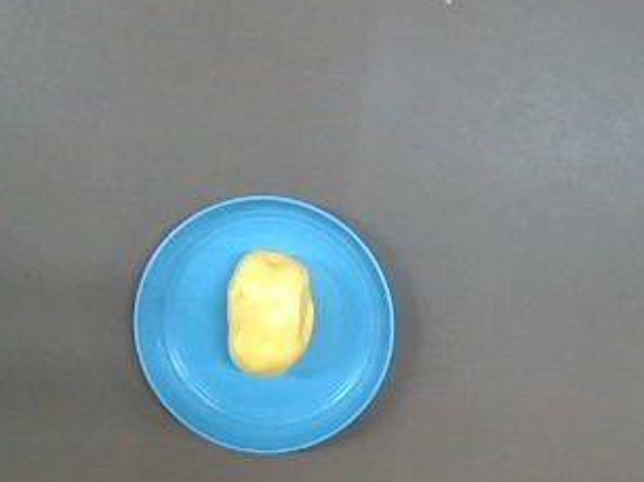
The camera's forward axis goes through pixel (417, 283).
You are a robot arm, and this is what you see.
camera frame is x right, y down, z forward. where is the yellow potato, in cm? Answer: (-10.6, 1.7, 58.9)
